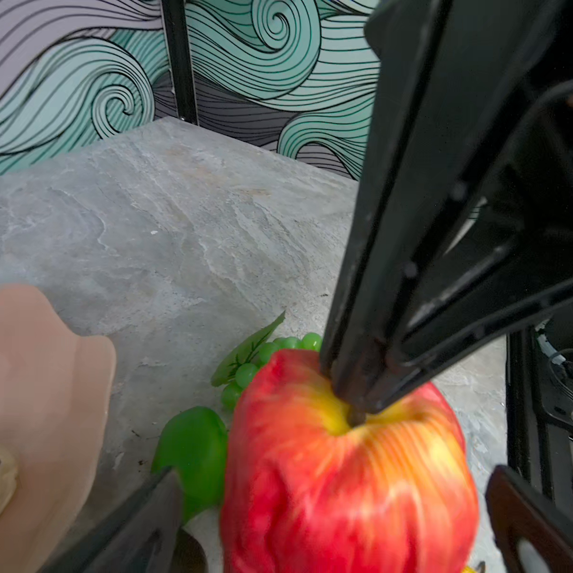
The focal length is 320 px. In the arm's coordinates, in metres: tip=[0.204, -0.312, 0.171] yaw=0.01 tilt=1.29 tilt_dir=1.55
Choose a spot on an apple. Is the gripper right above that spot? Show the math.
Apple: pixel (347, 472)
Where the gripper would land: (330, 481)
Offset right in the image ~ -0.001 m
Offset up in the image ~ -0.010 m (measured in the arm's xy plane; from this camera angle, the point appears above the landing spot)
Image right, in the arm's axes = (cos(yaw), sin(yaw)) = (cos(0.01), sin(0.01)) = (1.000, 0.010)
Image up, in the arm's axes = (-sin(yaw), cos(yaw)) = (-0.010, 1.000)
Move = offset right * image right + offset up * image up = -0.001 * (1.000, 0.010) + (-0.010) * (-0.010, 1.000) = (-0.001, -0.010) m
Target = tip + move = (0.204, -0.312) + (-0.001, -0.010) = (0.203, -0.322) m
Distance to move = sqrt((-0.001)**2 + (-0.010)**2) = 0.010 m
Lined up (within 0.02 m)? 0.010 < 0.02, so yes
